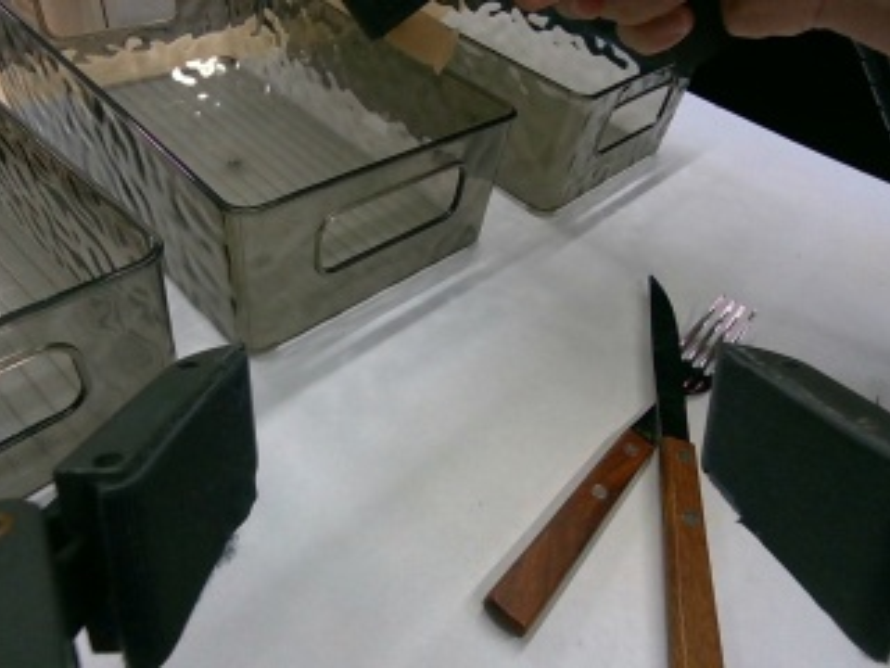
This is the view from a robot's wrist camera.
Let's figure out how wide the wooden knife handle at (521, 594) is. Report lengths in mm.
15 mm, roughly.
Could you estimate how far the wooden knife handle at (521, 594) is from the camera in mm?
Around 194 mm.
